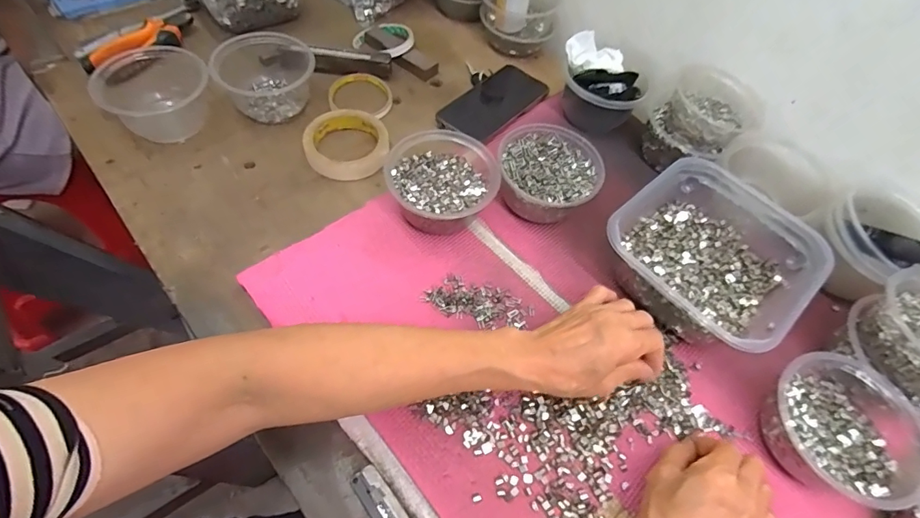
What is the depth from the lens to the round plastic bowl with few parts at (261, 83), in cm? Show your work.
Opposite edges: (208, 66), (314, 66)
Physical size across the view ≈ 13.3 cm
Apparent size = 314 − 208 = 106 px
Focal length ≈ 460 px
Depth = focal length × physical size / apparent size = 460 × 13.3 / 106 = 57.7 cm
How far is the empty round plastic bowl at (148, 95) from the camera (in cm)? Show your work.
Opposite edges: (87, 86), (207, 86)
Physical size across the view ≈ 13.7 cm
Apparent size = 207 − 87 = 120 px
Depth = focal length × physical size / apparent size = 460 × 13.7 / 120 = 52.5 cm
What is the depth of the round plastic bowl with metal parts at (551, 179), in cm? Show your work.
Opposite edges: (501, 173), (605, 173)
Physical size across the view ≈ 11.7 cm
Apparent size = 605 − 501 = 104 px
Depth = focal length × physical size / apparent size = 460 × 11.7 / 104 = 51.8 cm
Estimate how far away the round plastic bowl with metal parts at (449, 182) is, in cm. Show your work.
Opposite edges: (384, 177), (501, 177)
Physical size across the view ≈ 12.6 cm
Apparent size = 501 − 384 = 117 px
Depth = focal length × physical size / apparent size = 460 × 12.6 / 117 = 49.5 cm
